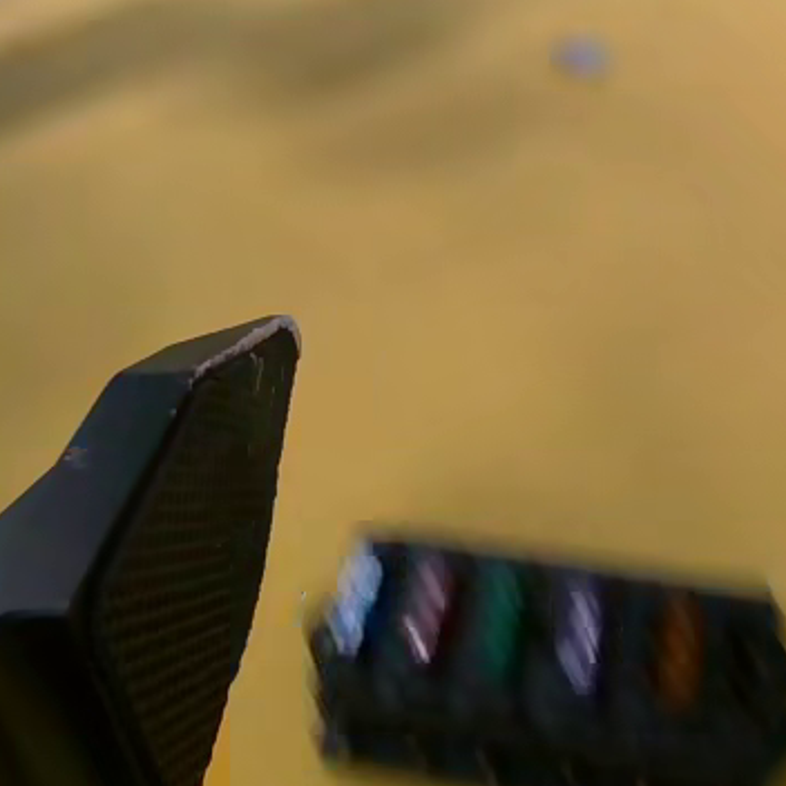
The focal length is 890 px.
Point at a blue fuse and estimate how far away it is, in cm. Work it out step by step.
Position in the image: (360, 583)
Edges: (337, 651), (370, 549)
Size in pixels = sqrt((370 - 337)^2 + (651 - 549)^2) = 107 px
Physical size: about 2.0 cm
Distance = focal length * physical size / size in pixels = 890 * 2.0 / 107 = 16.6 cm
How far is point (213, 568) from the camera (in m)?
0.07
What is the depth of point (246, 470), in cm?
8.3
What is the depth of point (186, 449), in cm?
6.9
